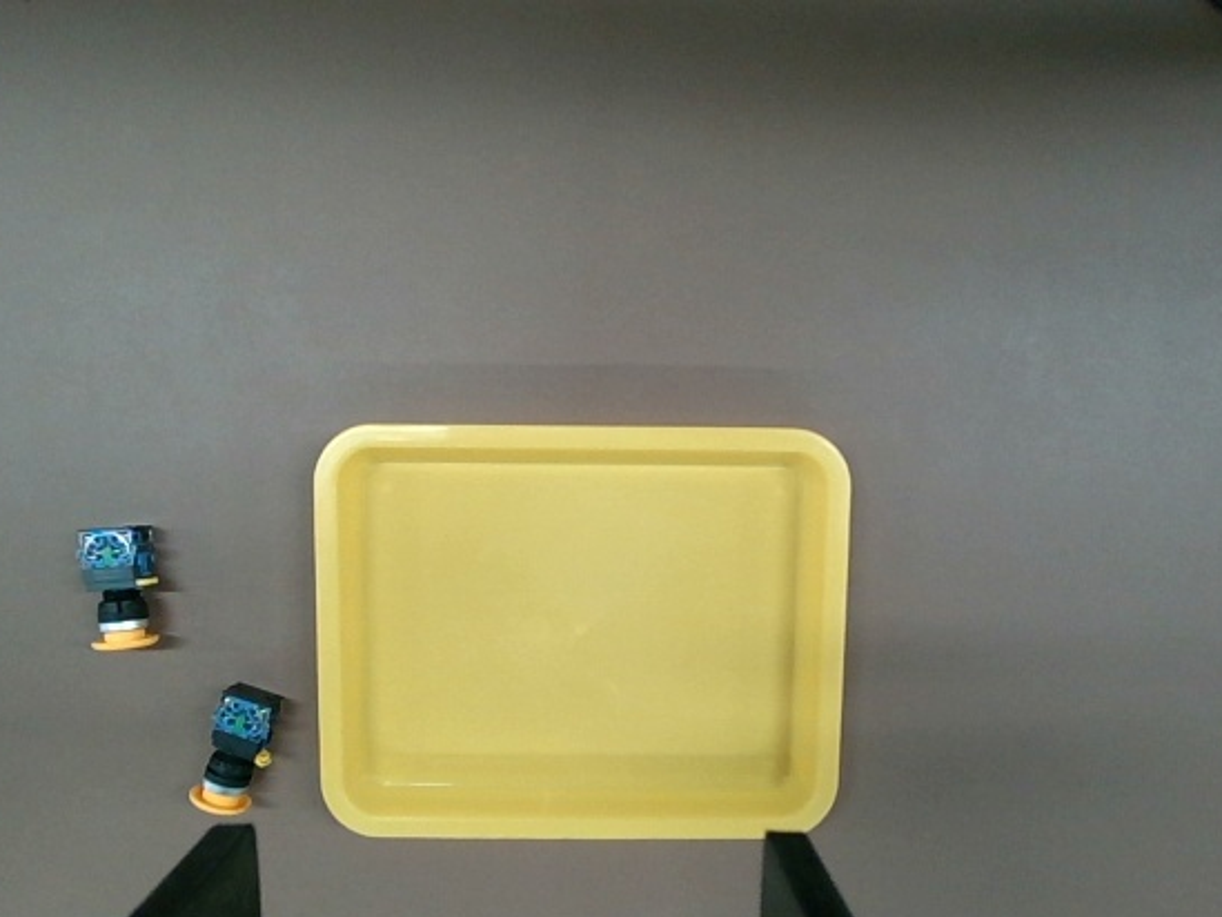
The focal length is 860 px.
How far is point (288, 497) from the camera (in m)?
0.563
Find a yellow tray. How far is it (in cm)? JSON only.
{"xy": [584, 622], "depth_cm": 57.2}
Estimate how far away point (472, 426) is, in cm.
55.9
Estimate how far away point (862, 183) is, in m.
0.546
